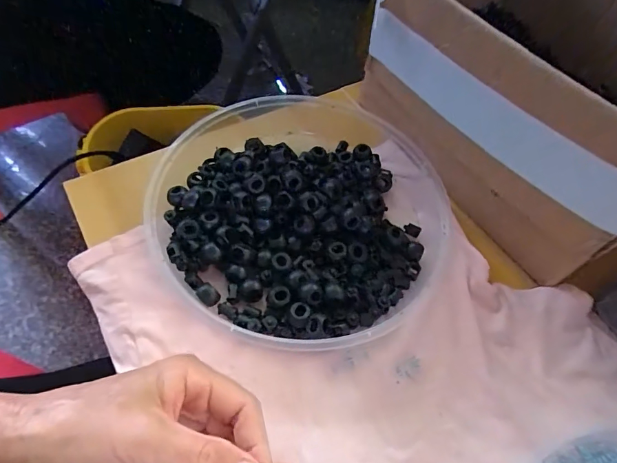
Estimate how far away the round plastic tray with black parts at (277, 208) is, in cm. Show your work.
Edge pixels: (143, 222), (449, 222)
Physical span ≈ 25.5 cm
Span in the image = 449 - 143 = 306 px
Focal length ≈ 400 px
Depth = focal length × physical span / span in the image = 400 × 25.5 / 306 = 33.3 cm
